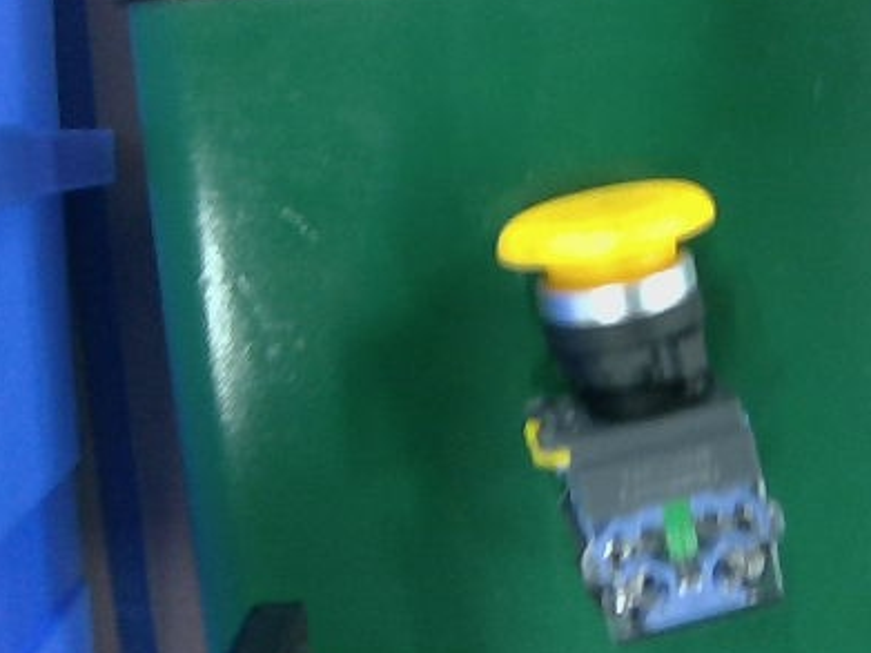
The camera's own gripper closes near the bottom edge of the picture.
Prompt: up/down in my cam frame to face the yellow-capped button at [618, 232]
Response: up

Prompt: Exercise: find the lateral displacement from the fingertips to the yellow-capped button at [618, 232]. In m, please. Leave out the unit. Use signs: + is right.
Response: +0.004

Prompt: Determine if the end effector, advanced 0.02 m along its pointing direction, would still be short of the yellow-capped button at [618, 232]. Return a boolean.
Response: true

